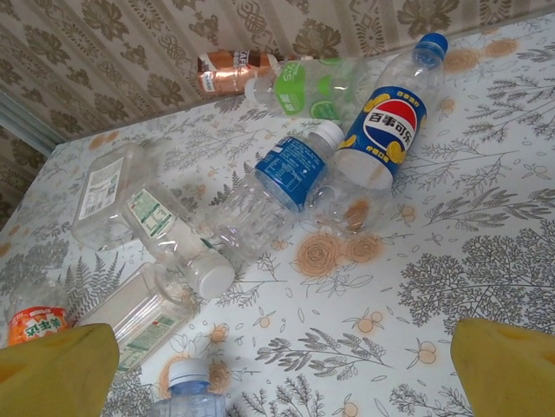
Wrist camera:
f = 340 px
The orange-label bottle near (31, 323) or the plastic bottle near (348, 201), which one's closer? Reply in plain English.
Pretty sure it's the plastic bottle.
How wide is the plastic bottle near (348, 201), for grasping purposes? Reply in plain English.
I'd say 0.052 metres.
